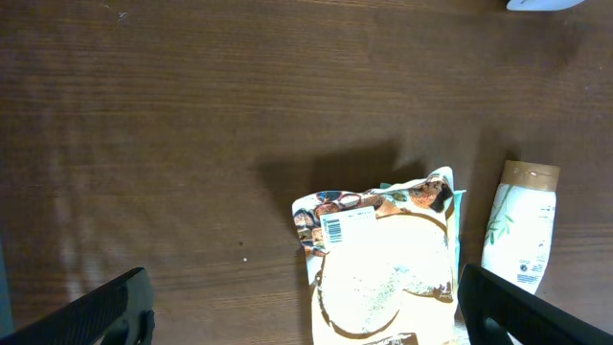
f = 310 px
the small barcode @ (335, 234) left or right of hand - right
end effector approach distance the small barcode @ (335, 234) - 0.16 m
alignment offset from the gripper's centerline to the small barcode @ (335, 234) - right 0.03 m / down 0.10 m
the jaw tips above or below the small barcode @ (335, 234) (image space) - below
